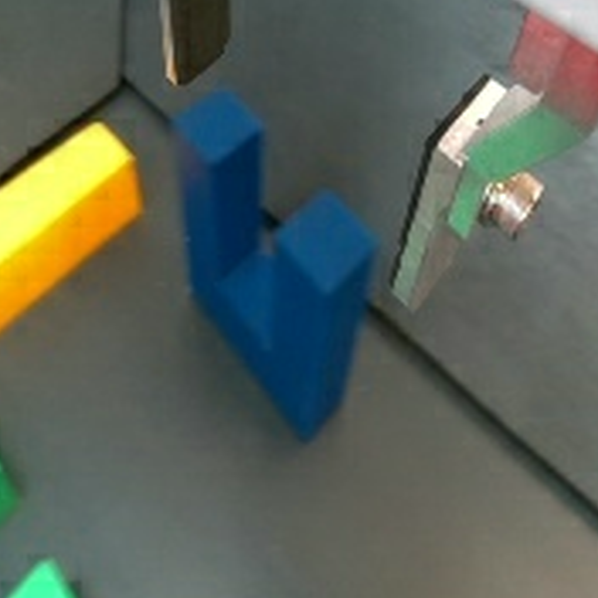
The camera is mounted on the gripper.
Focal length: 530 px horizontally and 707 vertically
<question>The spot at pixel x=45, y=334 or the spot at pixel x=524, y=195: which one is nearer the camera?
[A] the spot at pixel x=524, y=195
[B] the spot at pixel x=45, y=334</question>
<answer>A</answer>
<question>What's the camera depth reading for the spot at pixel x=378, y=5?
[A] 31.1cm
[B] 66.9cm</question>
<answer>A</answer>
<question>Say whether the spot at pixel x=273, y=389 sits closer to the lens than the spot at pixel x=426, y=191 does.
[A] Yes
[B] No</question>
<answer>B</answer>
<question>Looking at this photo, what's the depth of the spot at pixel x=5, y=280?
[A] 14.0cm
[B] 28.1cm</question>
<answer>B</answer>
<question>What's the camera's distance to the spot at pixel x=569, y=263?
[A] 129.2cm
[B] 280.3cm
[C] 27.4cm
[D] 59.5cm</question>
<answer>C</answer>
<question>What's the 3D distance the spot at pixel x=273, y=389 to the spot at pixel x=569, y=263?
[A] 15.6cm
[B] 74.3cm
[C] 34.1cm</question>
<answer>A</answer>
